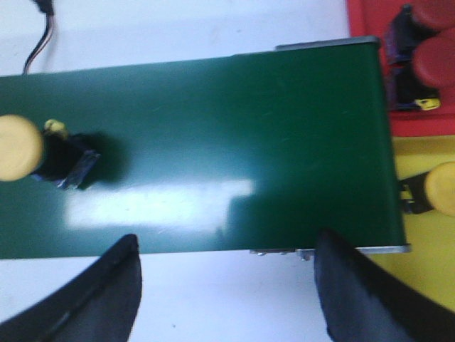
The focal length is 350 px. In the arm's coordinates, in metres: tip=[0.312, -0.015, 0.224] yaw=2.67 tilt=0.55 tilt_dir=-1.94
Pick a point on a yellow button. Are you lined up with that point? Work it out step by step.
Yellow button: pixel (21, 138)
Going straight down, the gripper lands at: (245, 243)
Error right in the picture ≈ -0.123 m
Error up in the picture ≈ 0.063 m
Picture right, in the arm's axes = (cos(yaw), sin(yaw)) = (cos(2.67), sin(2.67)) = (-0.891, 0.454)
Picture up, in the arm's axes = (-sin(yaw), cos(yaw)) = (-0.454, -0.891)
Move = error right × picture right + error up × picture up = -0.123 × (-0.891, 0.454) + 0.063 × (-0.454, -0.891) = (0.081, -0.112) m
Target = tip + move = (0.312, -0.015) + (0.081, -0.112) = (0.393, -0.127) m
Distance to move = √(0.081² + (-0.112)²) = 0.138 m
Lined up (within 0.02 m)? 0.138 ≥ 0.02, so no
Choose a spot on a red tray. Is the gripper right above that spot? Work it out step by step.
Red tray: pixel (370, 16)
Going straight down, the gripper lands at: (245, 243)
Error right in the picture ≈ 0.122 m
Error up in the picture ≈ 0.205 m
Picture right, in the arm's axes = (cos(yaw), sin(yaw)) = (cos(2.67), sin(2.67)) = (-0.891, 0.454)
Picture up, in the arm's axes = (-sin(yaw), cos(yaw)) = (-0.454, -0.891)
Move = error right × picture right + error up × picture up = 0.122 × (-0.891, 0.454) + 0.205 × (-0.454, -0.891) = (-0.202, -0.127) m
Target = tip + move = (0.312, -0.015) + (-0.202, -0.127) = (0.110, -0.142) m
Distance to move = √((-0.202)² + (-0.127)²) = 0.239 m
Lined up (within 0.02 m)? 0.239 ≥ 0.02, so no
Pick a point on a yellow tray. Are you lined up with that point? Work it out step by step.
Yellow tray: pixel (425, 268)
Going straight down, the gripper lands at: (245, 243)
Error right in the picture ≈ 0.151 m
Error up in the picture ≈ -0.025 m
Picture right, in the arm's axes = (cos(yaw), sin(yaw)) = (cos(2.67), sin(2.67)) = (-0.891, 0.454)
Picture up, in the arm's axes = (-sin(yaw), cos(yaw)) = (-0.454, -0.891)
Move = error right × picture right + error up × picture up = 0.151 × (-0.891, 0.454) + (-0.025) × (-0.454, -0.891) = (-0.123, 0.091) m
Target = tip + move = (0.312, -0.015) + (-0.123, 0.091) = (0.189, 0.076) m
Distance to move = √((-0.123)² + 0.091²) = 0.153 m
Lined up (within 0.02 m)? 0.153 ≥ 0.02, so no
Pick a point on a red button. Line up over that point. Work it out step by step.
Red button: pixel (434, 60)
Going straight down, the gripper lands at: (245, 243)
Error right in the picture ≈ 0.138 m
Error up in the picture ≈ 0.126 m
Picture right, in the arm's axes = (cos(yaw), sin(yaw)) = (cos(2.67), sin(2.67)) = (-0.891, 0.454)
Picture up, in the arm's axes = (-sin(yaw), cos(yaw)) = (-0.454, -0.891)
Move = error right × picture right + error up × picture up = 0.138 × (-0.891, 0.454) + 0.126 × (-0.454, -0.891) = (-0.180, -0.050) m
Target = tip + move = (0.312, -0.015) + (-0.180, -0.050) = (0.132, -0.065) m
Distance to move = √((-0.180)² + (-0.050)²) = 0.187 m
Lined up to begin with (within 0.02 m)? 0.187 ≥ 0.02, so no
